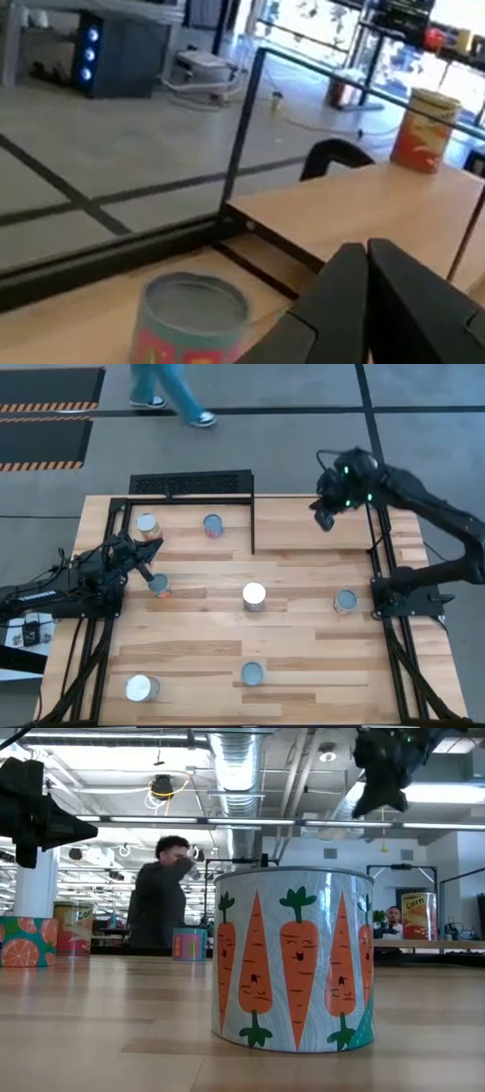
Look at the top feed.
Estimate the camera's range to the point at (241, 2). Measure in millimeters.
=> Around 4619 millimeters.
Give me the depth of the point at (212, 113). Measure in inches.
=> Roughly 154.4 inches from the viewpoint.
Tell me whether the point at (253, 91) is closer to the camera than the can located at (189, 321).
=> No
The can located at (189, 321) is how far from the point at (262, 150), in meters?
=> That's roughly 3.128 meters.
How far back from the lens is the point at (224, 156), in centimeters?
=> It's 321.6 centimeters away.
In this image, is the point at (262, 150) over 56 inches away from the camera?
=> Yes
